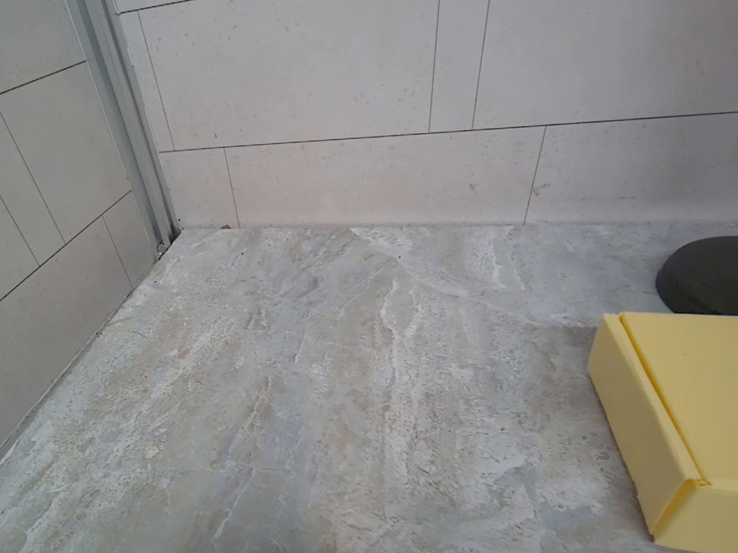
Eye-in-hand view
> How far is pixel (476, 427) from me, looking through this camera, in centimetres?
approximately 26.1 centimetres
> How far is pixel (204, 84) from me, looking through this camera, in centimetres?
approximately 44.1 centimetres
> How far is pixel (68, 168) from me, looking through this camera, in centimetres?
approximately 38.0 centimetres
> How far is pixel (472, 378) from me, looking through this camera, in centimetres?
approximately 29.2 centimetres
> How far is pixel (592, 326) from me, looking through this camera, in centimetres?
approximately 33.3 centimetres
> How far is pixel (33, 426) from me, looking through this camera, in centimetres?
approximately 24.8 centimetres
